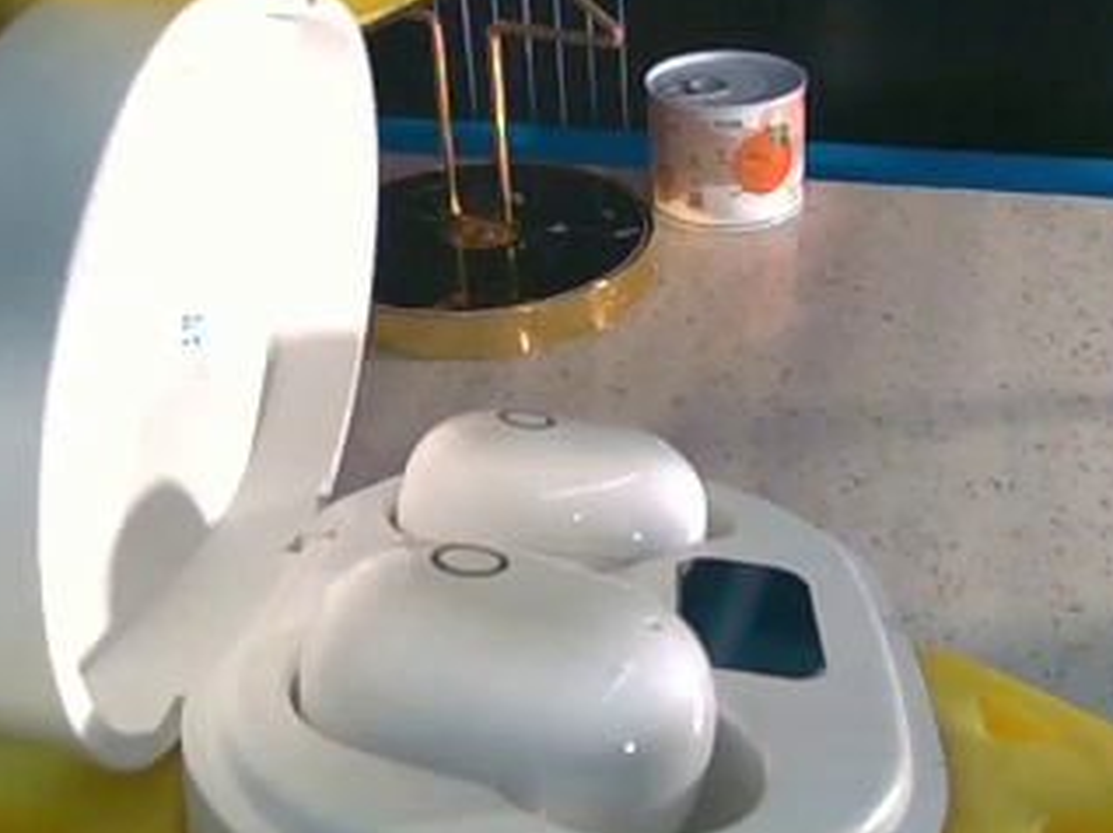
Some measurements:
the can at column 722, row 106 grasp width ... 69 millimeters
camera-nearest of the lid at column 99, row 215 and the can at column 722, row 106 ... The lid
